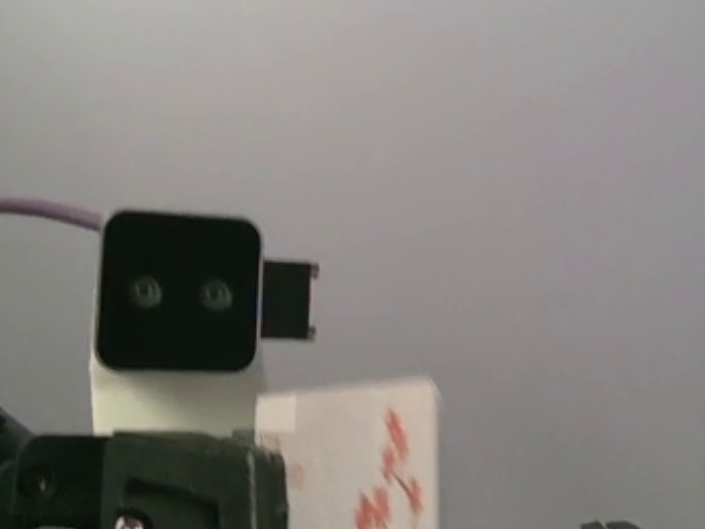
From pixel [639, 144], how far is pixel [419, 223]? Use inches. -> 5.7
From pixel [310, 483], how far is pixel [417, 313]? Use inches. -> 18.2
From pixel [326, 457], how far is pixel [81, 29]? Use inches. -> 20.5
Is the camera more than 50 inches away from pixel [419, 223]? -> no
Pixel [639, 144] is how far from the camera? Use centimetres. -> 54.1
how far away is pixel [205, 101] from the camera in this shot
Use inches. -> 22.4
